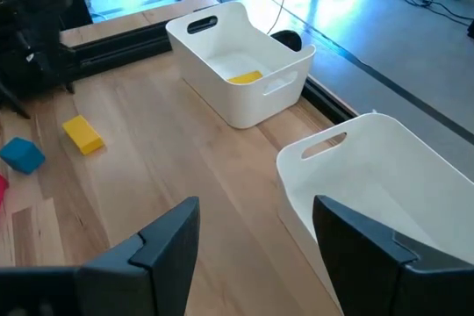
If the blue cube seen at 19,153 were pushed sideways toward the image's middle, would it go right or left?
right

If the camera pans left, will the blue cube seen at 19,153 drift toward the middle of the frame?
yes

